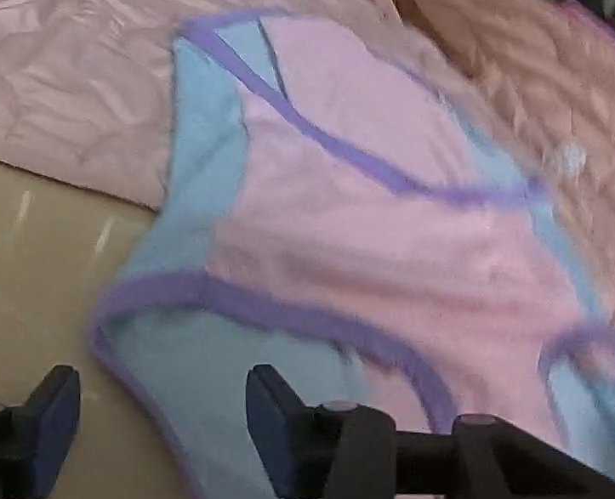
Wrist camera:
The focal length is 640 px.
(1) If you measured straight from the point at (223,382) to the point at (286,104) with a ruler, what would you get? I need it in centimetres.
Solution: Looks like 19.7 cm.
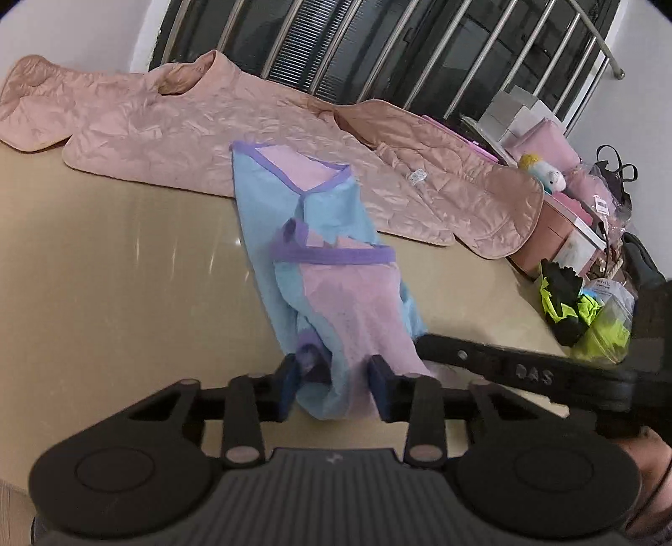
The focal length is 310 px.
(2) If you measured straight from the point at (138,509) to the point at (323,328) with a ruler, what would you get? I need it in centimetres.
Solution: Looks like 13.3 cm.
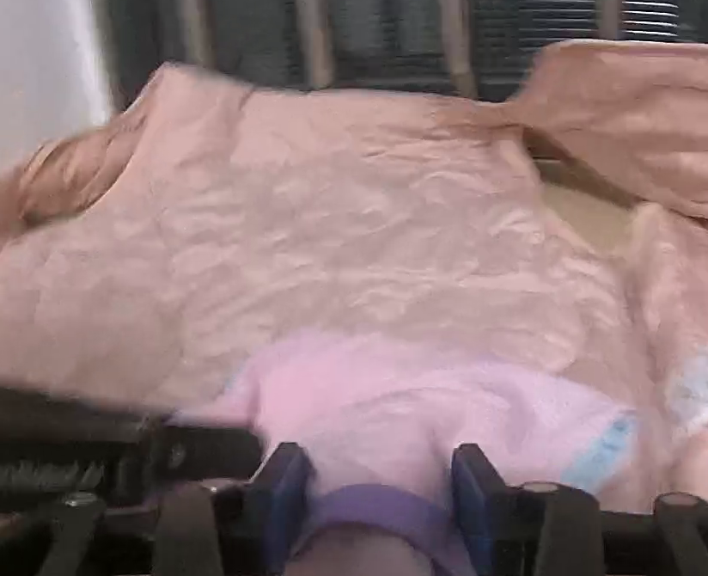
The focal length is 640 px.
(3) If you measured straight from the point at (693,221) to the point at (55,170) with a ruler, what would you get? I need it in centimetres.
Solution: Looks like 51.0 cm.
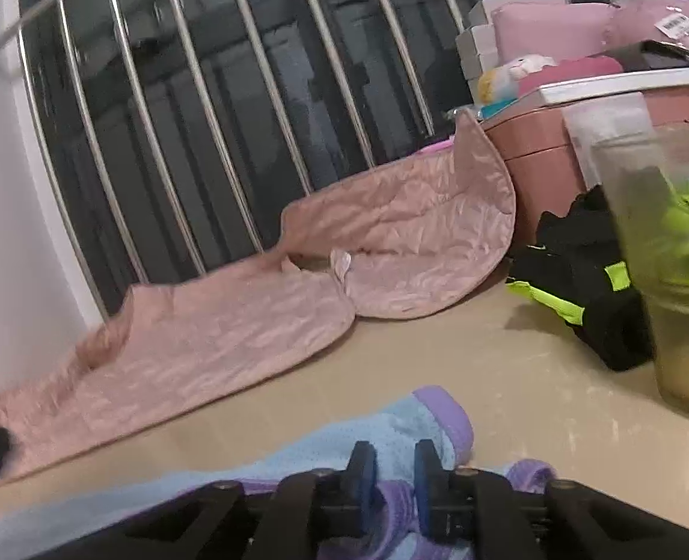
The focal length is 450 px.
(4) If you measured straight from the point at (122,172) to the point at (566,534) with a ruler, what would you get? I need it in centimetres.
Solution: Looks like 105.7 cm.
